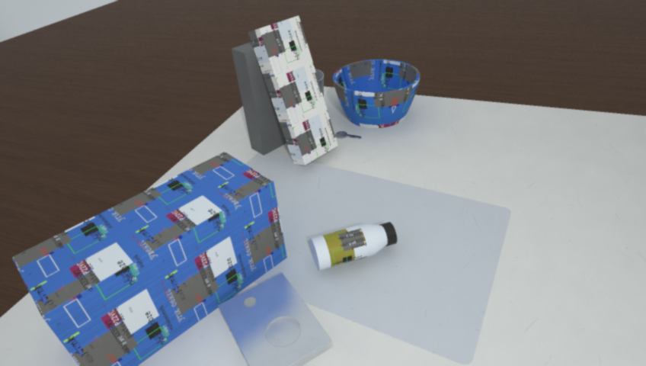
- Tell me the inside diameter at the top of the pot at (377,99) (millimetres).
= 160
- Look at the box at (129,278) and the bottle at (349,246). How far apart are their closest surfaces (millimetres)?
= 33
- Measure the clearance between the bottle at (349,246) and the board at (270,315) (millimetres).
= 40
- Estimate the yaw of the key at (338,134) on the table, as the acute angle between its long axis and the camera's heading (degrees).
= 72
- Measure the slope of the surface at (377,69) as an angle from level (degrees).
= 78
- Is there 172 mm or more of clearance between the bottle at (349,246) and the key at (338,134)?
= Yes
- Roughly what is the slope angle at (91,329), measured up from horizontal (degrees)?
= 90
